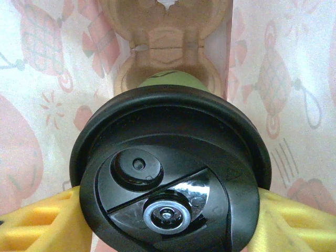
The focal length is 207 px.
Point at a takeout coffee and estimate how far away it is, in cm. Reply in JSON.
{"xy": [169, 157], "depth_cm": 7.2}
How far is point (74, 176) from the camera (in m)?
0.086
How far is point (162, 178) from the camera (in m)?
0.076
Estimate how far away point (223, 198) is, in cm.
7.6
